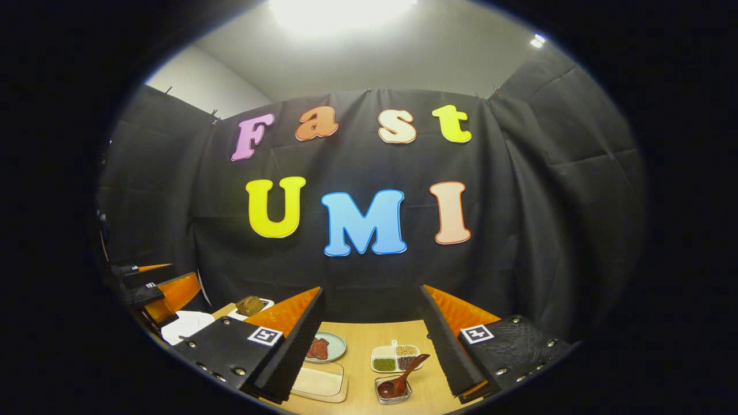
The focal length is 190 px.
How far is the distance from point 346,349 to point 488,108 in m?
1.63

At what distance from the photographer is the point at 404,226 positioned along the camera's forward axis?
0.81 meters

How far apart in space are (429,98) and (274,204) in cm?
113.1

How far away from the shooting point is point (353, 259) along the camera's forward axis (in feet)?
2.60

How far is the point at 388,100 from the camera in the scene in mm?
928

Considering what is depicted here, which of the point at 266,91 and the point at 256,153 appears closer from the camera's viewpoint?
the point at 256,153

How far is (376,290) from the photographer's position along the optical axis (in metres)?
0.77

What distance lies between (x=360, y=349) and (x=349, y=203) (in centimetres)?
68.2

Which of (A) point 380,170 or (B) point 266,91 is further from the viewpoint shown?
(B) point 266,91

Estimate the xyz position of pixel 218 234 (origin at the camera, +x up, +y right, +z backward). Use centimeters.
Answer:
(-14.8, -81.2, -74.2)

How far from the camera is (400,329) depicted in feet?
1.95

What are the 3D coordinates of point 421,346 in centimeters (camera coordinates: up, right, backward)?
(-54.0, 18.0, -46.8)

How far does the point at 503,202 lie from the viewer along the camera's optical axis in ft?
2.47

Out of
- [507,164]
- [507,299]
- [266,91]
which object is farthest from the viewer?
[266,91]

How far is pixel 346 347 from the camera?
1.552ft

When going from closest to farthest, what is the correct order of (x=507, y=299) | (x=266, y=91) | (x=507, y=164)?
(x=507, y=299) → (x=507, y=164) → (x=266, y=91)

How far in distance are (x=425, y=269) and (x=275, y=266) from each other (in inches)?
27.92

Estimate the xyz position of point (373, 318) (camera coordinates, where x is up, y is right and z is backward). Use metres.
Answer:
(-0.584, 0.017, -0.752)

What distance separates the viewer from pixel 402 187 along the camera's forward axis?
2.724ft

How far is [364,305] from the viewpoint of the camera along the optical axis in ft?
2.50

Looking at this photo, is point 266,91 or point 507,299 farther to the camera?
point 266,91

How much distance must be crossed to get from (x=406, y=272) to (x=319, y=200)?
1.753 feet

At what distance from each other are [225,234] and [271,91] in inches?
87.38
